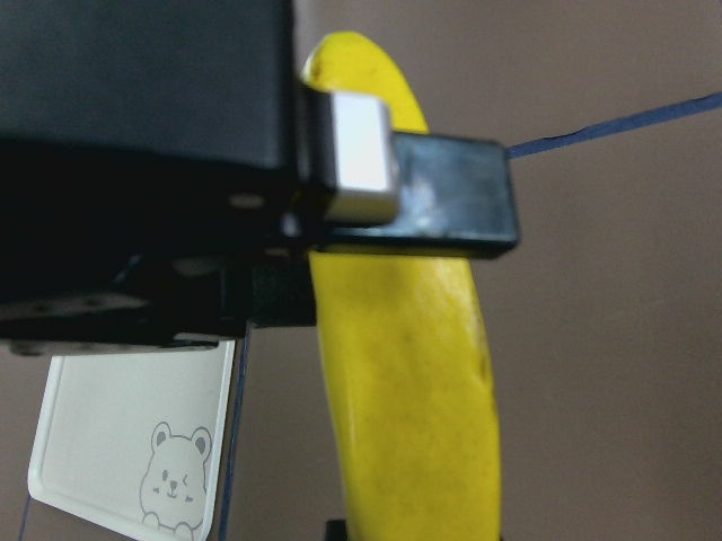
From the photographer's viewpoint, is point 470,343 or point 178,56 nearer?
point 178,56

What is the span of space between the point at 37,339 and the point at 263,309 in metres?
0.054

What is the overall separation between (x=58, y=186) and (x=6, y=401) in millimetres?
924

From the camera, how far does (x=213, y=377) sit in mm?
506

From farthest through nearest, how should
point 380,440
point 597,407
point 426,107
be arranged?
point 426,107 → point 597,407 → point 380,440

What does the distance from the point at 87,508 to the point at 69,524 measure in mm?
49

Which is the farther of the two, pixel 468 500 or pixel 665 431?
pixel 665 431

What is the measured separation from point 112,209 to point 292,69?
0.031 m

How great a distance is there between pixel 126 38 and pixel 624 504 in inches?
12.25

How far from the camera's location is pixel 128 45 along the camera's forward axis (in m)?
0.062

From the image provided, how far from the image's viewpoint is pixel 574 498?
0.291 meters

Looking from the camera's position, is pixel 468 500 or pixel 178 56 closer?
pixel 178 56

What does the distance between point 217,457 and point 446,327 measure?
419mm

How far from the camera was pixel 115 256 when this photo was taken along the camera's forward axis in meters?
0.085

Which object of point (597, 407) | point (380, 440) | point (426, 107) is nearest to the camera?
point (380, 440)

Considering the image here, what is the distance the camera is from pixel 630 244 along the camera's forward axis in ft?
1.004

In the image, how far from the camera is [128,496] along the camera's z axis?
0.542 metres

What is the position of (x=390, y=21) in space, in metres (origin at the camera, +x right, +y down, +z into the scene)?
(0.026, -0.227, 0.480)

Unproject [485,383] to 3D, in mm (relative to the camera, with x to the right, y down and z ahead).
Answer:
(27, 25, 113)

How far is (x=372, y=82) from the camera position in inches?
5.27

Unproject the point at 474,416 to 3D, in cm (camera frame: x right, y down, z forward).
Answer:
(2.4, 3.1, 11.1)

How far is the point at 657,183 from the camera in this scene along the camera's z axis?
1.000ft

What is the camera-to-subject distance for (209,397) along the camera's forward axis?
503 mm
